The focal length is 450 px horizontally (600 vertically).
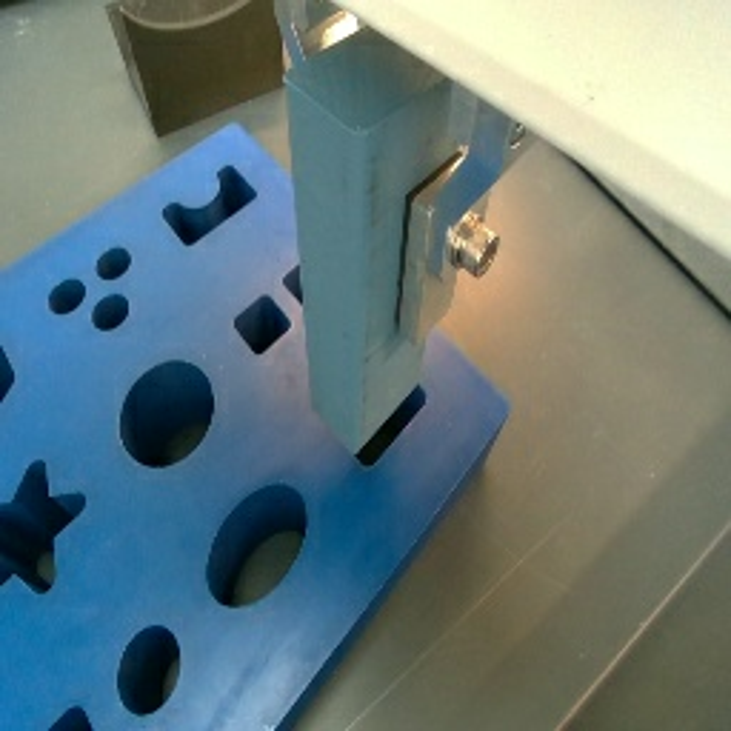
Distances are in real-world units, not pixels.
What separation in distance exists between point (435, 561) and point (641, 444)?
0.457 feet

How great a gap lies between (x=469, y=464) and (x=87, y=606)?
16.3cm

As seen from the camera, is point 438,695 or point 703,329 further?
point 703,329

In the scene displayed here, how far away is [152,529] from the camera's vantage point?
0.185 m

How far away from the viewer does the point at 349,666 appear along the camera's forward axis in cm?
21.0

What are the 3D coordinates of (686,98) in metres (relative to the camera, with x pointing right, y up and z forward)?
(0.045, 0.028, 0.061)

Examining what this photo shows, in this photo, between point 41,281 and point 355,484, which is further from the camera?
point 41,281

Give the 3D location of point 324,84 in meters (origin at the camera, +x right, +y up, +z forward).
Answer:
(-0.008, 0.050, 0.105)

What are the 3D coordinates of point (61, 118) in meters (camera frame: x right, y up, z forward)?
(-0.252, 0.160, 0.377)

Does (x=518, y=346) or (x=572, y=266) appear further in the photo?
(x=572, y=266)

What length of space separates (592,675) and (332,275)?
196 mm

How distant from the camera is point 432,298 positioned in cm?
13.3

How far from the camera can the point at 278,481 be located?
0.643ft

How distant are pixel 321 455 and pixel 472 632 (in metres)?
0.101

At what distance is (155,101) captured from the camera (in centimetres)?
35.2

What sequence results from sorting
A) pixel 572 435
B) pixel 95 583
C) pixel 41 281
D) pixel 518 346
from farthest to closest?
pixel 518 346 → pixel 572 435 → pixel 41 281 → pixel 95 583

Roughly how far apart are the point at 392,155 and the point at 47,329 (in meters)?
0.205

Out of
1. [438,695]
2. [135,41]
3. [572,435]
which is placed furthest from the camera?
[135,41]

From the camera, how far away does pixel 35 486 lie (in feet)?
0.652

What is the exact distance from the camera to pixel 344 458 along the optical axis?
7.94 inches

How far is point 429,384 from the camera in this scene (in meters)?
0.220

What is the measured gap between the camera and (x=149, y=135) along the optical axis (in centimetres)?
37.1

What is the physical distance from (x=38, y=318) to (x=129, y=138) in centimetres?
19.0
